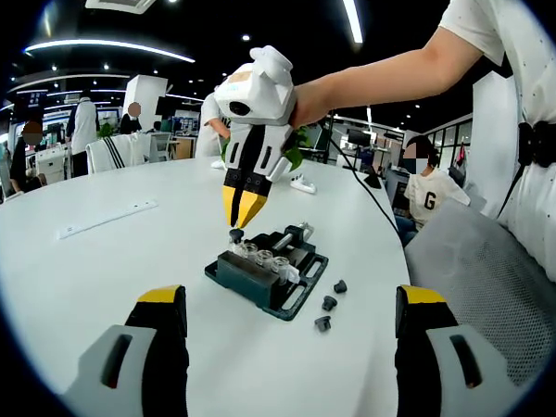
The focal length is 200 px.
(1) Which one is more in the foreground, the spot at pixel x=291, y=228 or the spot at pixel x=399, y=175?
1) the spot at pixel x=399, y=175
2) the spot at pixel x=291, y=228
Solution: 2)
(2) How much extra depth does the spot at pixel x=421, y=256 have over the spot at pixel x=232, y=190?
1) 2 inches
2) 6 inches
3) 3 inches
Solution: 3)
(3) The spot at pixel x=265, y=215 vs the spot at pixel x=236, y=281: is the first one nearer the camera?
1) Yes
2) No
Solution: 2)
